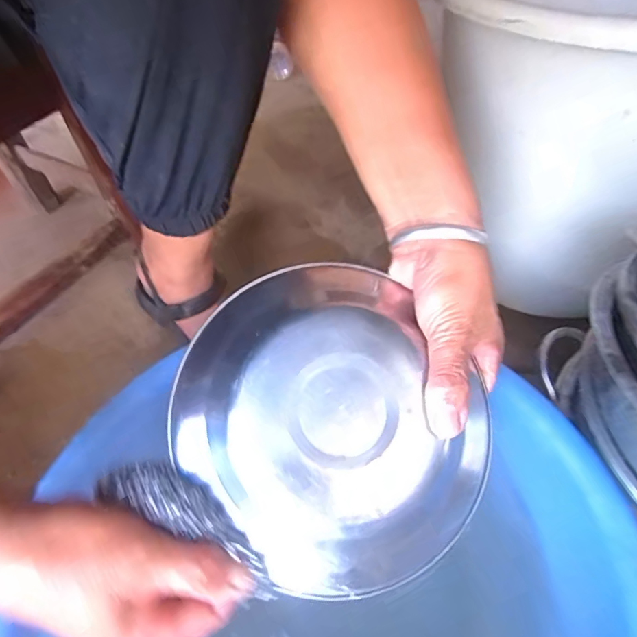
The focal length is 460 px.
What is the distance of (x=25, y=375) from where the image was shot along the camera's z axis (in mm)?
539

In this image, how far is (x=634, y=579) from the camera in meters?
0.239

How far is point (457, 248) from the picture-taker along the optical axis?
26.7cm

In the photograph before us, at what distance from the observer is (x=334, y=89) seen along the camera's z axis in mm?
299

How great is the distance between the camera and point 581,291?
46.9 cm

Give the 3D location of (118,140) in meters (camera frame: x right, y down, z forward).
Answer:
(-0.115, -0.103, 0.269)

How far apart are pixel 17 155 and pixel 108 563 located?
0.656 m

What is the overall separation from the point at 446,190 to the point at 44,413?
1.531 ft

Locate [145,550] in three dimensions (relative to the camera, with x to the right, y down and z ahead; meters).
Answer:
(-0.083, 0.112, 0.225)

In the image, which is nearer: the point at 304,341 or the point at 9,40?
the point at 304,341

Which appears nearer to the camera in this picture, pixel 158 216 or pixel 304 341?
pixel 304 341

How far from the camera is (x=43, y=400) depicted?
0.513 meters

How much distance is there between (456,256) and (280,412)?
0.134 meters

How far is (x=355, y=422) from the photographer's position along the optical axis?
253 mm

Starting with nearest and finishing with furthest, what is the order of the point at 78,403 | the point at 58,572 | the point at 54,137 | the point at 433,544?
the point at 58,572 → the point at 433,544 → the point at 78,403 → the point at 54,137

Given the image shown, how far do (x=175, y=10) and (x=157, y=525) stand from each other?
0.239 meters

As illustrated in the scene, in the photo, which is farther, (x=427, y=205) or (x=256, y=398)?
(x=427, y=205)

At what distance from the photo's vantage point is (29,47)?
0.363 m

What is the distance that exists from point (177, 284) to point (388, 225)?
206mm

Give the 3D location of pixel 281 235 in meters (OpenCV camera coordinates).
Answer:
(-0.054, -0.124, 0.689)

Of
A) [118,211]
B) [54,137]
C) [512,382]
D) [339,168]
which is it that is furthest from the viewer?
[54,137]

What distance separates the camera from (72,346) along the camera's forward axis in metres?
0.567

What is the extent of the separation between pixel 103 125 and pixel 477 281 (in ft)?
0.753
